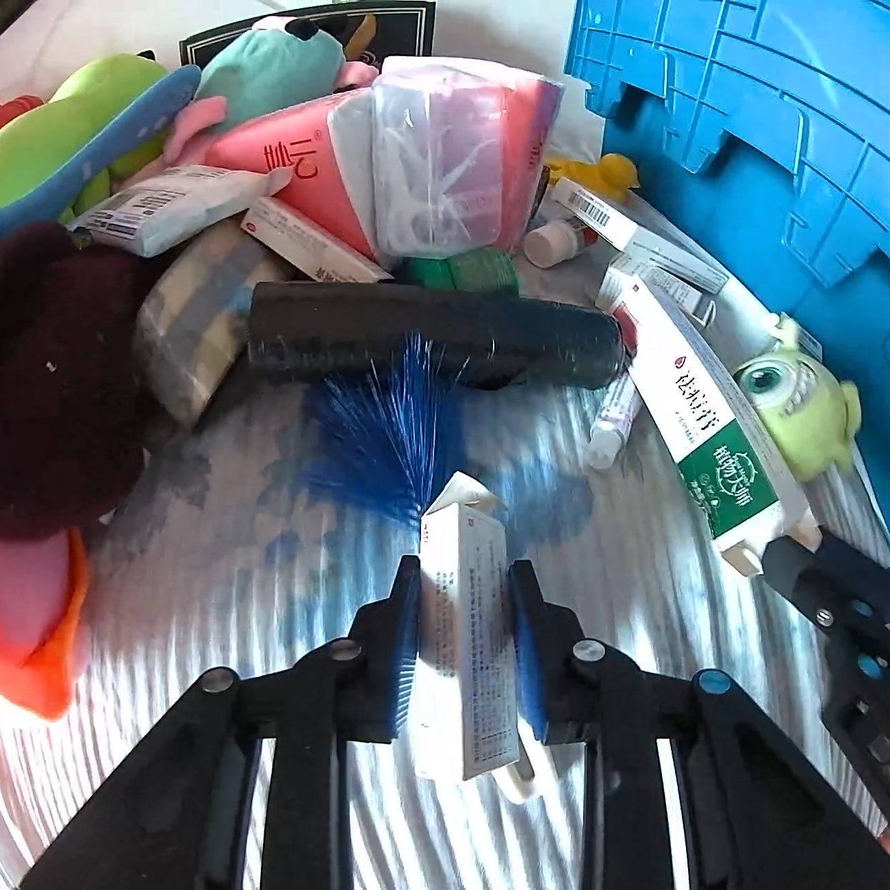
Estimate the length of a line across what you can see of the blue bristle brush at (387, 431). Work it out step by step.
Actual size ≈ 6.1 cm
Edges: (362, 507), (419, 335)
Size in pixels = √((419 − 362)² + (507 − 335)²) = 181 px
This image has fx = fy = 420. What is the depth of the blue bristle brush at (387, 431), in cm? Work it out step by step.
Distance from the camera = focal length × actual size / size in pixels = 420 × 6.1 / 181 = 14.2 cm
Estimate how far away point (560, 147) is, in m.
0.359
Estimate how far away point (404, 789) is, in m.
0.097
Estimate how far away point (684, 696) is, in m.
0.063
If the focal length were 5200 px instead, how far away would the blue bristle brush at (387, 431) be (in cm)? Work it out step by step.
Distance from the camera = focal length × actual size / size in pixels = 5200 × 6.1 / 181 = 175.2 cm
